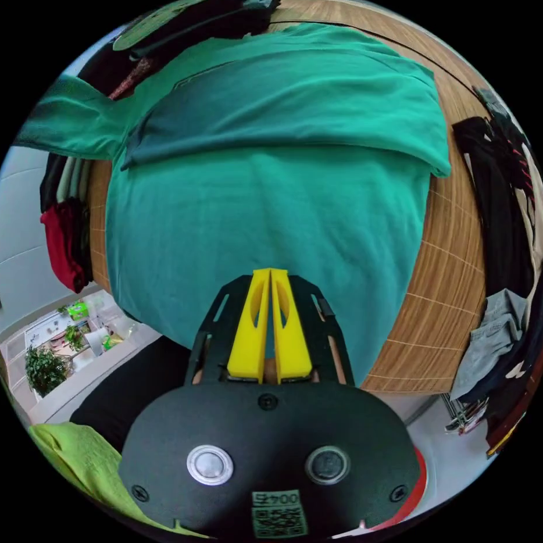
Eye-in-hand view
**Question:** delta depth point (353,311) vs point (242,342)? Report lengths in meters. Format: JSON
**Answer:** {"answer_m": 0.098}

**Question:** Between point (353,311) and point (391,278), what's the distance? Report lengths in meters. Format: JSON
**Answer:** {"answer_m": 0.057}

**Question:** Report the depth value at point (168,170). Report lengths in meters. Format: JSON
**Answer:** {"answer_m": 0.188}

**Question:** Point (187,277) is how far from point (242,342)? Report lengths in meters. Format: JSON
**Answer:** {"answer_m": 0.185}

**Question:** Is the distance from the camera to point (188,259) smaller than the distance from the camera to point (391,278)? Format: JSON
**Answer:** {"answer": false}

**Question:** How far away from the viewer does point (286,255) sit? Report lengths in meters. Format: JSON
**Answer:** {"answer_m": 0.175}

